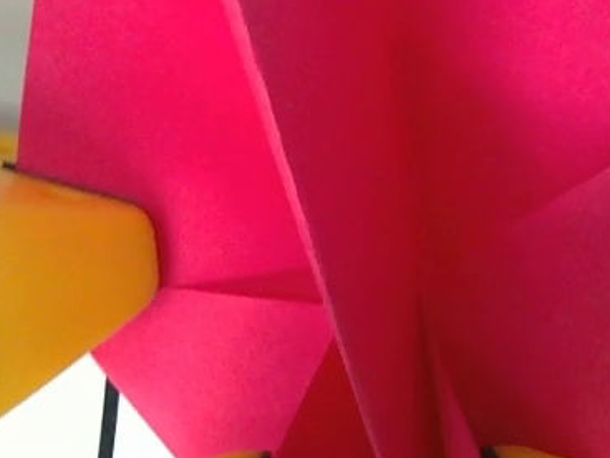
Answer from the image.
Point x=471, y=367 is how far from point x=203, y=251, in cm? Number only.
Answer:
4.4
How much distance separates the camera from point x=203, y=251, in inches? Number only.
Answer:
4.0
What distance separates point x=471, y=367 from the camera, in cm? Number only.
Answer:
8.7
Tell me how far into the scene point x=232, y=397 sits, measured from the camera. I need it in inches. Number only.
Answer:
4.2
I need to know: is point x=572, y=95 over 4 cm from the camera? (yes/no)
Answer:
yes
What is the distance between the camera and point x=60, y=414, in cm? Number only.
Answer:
15.2
